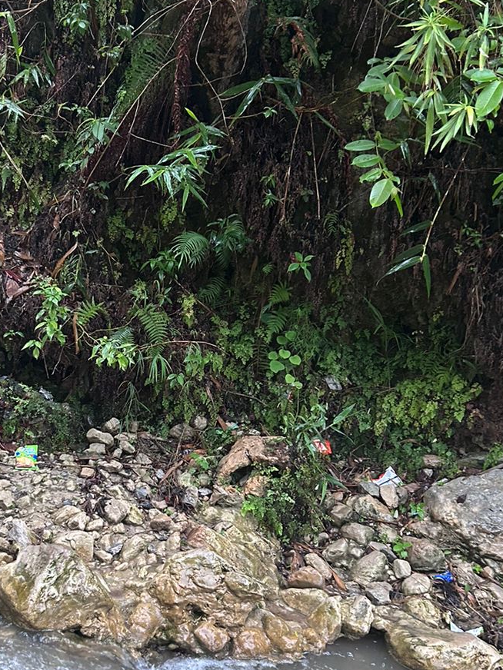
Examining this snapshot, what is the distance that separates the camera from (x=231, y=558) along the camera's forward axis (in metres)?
3.62

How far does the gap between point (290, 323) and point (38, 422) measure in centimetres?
200

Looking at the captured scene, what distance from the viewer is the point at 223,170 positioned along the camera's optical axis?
4660 millimetres

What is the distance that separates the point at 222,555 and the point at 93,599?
0.78m

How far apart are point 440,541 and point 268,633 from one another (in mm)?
1331

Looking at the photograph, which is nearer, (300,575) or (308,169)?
(300,575)

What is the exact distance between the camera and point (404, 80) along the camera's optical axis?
11.5 ft

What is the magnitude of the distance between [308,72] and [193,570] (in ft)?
10.8

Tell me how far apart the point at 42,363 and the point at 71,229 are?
1.06 m

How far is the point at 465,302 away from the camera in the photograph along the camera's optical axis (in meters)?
4.51

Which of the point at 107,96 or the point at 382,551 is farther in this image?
the point at 107,96

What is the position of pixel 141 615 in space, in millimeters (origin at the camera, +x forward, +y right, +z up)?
(3217, -567, -1446)

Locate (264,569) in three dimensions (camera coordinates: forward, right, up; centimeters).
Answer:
(371, 7, -136)

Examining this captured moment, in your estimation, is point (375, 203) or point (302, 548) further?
point (302, 548)

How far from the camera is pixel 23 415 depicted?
461 cm

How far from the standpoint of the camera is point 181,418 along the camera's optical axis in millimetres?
4719

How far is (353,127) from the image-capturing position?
14.5 feet

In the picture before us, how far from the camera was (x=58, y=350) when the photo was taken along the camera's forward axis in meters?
4.69

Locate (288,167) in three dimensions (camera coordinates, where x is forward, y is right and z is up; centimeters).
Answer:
(450, 23, 113)

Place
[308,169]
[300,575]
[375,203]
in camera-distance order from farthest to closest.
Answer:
[308,169] → [300,575] → [375,203]

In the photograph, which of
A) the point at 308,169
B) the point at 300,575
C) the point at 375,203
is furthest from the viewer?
the point at 308,169

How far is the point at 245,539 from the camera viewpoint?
12.5 feet

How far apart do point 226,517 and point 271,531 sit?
31 centimetres
